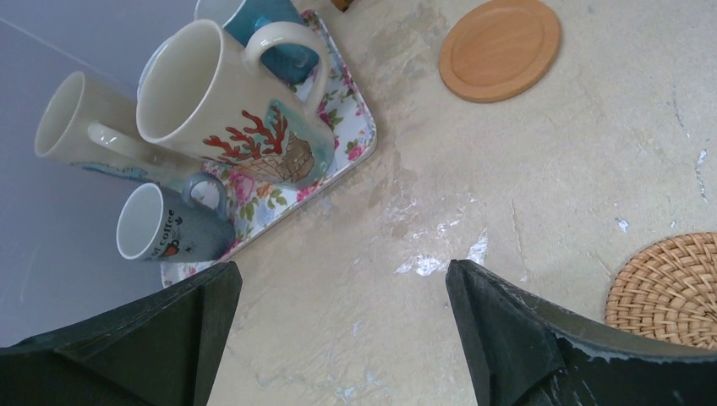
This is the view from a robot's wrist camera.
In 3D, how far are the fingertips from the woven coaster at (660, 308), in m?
0.170

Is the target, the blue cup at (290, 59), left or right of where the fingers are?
left

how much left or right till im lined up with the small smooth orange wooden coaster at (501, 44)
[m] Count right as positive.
0.114

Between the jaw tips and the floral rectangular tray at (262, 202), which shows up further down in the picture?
the jaw tips

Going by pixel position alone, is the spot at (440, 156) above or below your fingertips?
above

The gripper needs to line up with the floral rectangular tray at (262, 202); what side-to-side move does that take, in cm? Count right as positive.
-9.5

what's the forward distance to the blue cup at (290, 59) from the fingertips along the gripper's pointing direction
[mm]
248

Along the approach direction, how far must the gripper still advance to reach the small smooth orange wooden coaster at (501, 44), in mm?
198

